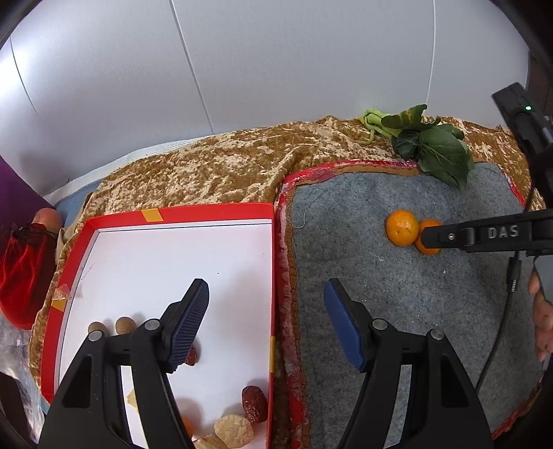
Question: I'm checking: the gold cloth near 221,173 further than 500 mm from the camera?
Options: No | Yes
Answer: No

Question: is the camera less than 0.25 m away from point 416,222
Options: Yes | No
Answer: Yes

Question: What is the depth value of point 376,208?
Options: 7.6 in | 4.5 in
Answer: 7.6 in

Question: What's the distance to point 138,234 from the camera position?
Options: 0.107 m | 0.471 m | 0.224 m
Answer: 0.224 m

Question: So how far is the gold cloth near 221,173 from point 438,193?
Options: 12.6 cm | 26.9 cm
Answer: 26.9 cm

